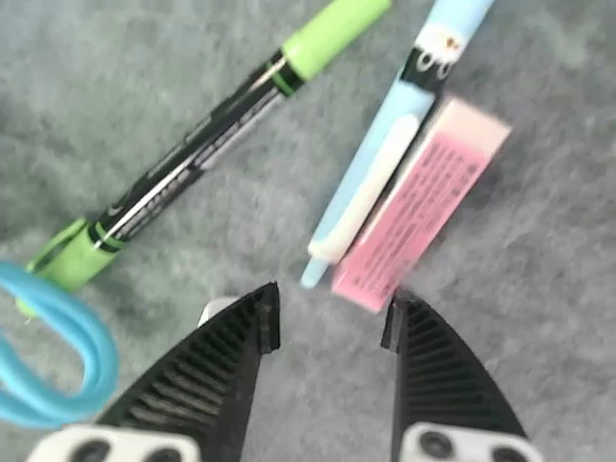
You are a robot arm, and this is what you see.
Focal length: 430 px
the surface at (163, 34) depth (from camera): 11.1 centimetres
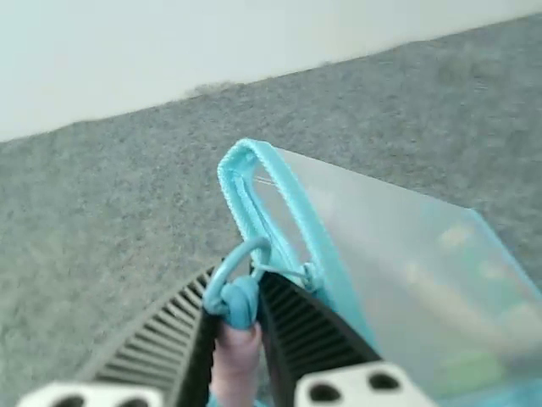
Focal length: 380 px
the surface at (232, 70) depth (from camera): 41.3 centimetres
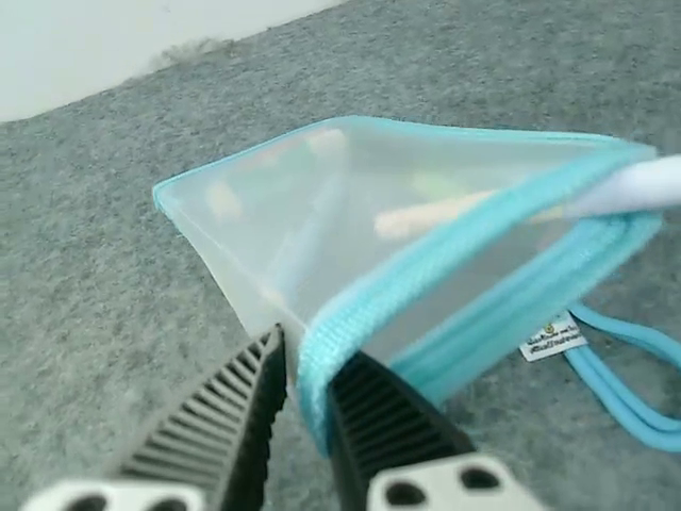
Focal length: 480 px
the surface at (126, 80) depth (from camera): 35.2 centimetres
